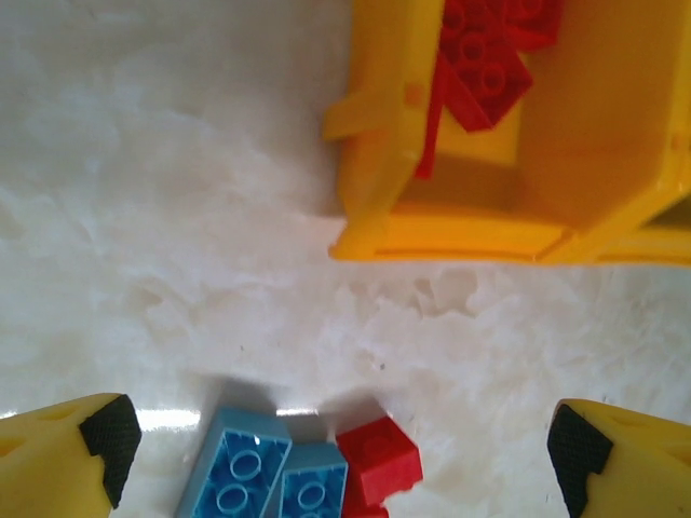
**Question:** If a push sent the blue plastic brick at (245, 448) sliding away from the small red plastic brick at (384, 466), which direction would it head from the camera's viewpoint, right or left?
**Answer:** left

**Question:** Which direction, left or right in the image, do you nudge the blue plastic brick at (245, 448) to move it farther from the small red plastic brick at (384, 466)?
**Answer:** left

